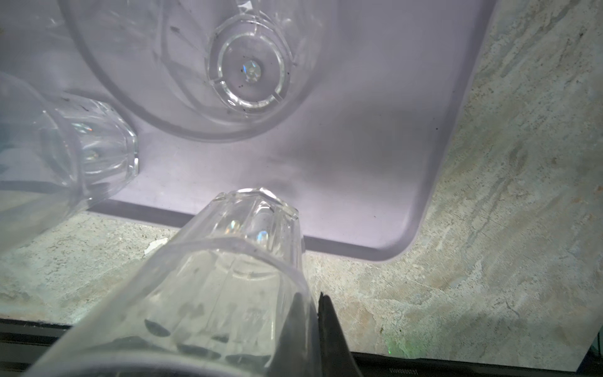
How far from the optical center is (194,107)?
0.498 feet

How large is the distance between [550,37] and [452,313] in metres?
0.24

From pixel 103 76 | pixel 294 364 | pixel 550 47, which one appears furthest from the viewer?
pixel 550 47

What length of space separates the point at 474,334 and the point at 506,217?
0.13 m

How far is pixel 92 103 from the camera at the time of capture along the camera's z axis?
145 millimetres

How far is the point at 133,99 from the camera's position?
147mm

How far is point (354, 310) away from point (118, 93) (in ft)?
0.84

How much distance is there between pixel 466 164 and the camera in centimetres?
18.5

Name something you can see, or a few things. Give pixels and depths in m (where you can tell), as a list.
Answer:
- tilted clear glass (228, 286)
- lilac tray (375, 163): 0.174 m

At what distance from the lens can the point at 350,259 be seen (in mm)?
179

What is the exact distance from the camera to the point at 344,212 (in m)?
0.18

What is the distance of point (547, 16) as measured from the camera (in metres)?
0.16

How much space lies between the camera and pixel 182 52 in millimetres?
143

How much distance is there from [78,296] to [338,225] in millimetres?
226

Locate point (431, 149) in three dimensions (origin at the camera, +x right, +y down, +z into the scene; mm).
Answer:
(100, -28, 175)

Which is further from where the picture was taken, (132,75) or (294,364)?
(132,75)

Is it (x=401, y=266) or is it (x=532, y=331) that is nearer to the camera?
(x=401, y=266)

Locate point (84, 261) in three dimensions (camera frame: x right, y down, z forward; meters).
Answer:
(-0.183, 0.057, 0.172)
